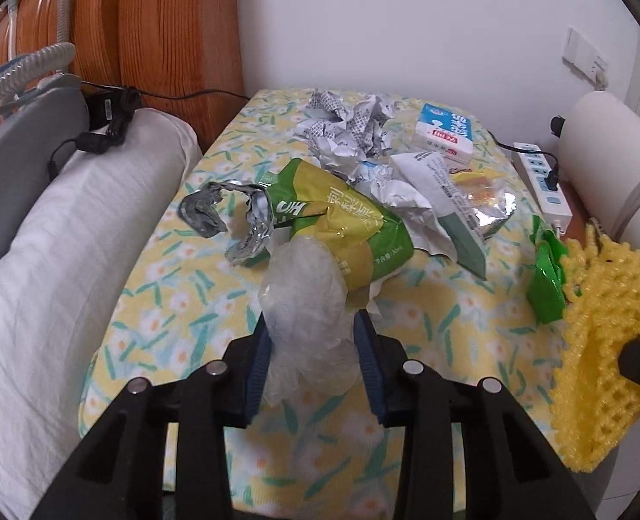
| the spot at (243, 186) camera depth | 13 centimeters |
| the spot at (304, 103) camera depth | 34 centimeters |
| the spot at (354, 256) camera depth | 14 centimeters |
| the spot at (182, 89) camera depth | 26 centimeters |
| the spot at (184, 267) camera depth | 17 centimeters |
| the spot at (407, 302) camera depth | 16 centimeters |
